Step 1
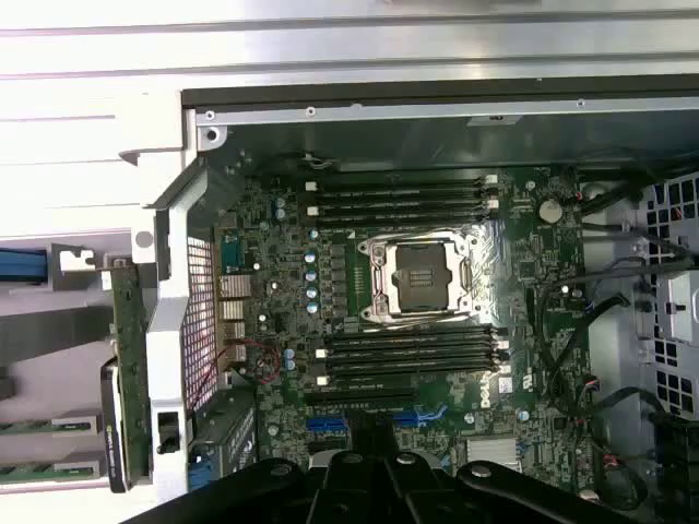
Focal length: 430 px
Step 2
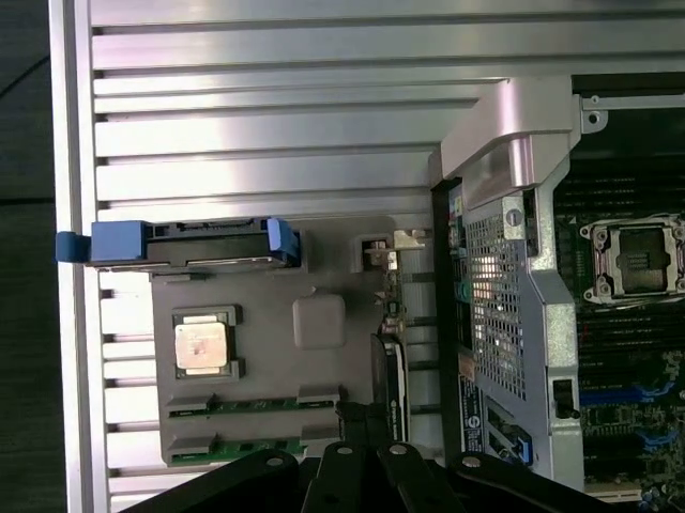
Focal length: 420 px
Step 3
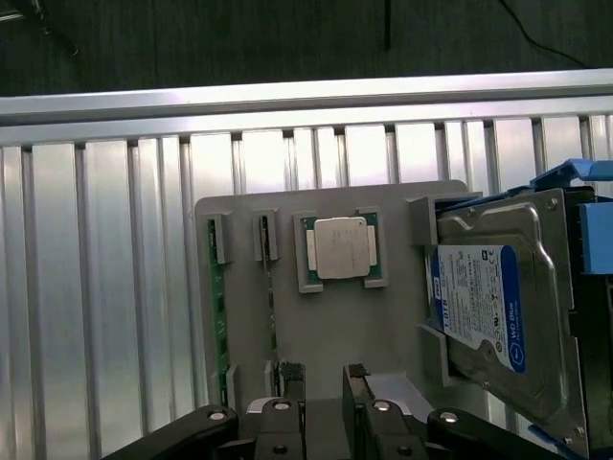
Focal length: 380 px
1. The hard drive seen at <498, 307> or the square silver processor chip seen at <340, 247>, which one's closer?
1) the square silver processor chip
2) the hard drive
2)
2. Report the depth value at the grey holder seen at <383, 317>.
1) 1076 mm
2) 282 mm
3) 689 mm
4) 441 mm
2)
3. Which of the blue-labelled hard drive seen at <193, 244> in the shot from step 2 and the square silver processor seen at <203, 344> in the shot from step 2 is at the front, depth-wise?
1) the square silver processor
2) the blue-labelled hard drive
2)
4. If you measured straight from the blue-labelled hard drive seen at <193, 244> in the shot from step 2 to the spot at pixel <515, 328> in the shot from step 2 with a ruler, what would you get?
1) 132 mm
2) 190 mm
2)
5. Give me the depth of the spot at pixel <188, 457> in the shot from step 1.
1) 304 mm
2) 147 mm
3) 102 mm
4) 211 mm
4)
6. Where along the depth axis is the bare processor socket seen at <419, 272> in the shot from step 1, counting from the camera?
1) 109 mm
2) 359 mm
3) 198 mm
2)
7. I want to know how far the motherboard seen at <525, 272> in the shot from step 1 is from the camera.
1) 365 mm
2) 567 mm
1)
